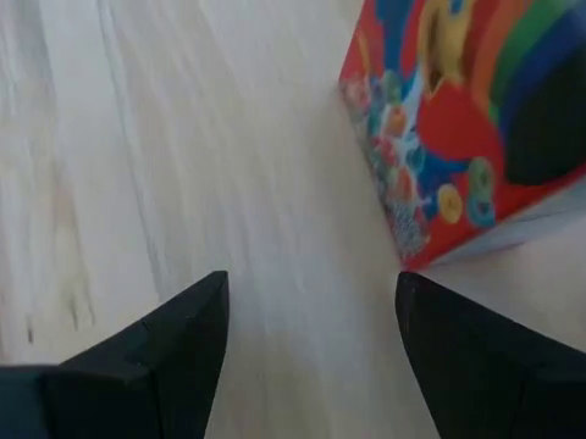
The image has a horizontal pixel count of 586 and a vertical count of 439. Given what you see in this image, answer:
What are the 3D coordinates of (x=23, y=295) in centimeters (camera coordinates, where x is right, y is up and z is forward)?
(-17.1, -4.8, 24.0)

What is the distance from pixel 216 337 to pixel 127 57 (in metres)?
0.299

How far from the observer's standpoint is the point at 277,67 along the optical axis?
0.143 metres

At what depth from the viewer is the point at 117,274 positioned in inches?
9.97

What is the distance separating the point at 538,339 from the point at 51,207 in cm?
28.6

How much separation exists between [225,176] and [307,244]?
0.033 meters

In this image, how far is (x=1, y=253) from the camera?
0.247 metres

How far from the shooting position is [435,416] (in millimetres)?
85

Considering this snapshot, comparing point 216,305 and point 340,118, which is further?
point 340,118

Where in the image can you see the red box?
(493, 122)

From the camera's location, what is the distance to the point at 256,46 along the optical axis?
144 mm

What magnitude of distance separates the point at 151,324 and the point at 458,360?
58mm

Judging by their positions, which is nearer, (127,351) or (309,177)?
(127,351)

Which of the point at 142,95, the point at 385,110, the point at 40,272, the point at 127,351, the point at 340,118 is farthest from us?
the point at 142,95

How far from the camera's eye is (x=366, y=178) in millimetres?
134

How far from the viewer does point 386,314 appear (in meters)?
0.116

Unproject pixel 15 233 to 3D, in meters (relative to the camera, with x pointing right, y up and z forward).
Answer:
(-0.185, -0.009, 0.253)

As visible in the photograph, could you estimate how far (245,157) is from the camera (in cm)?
12.7
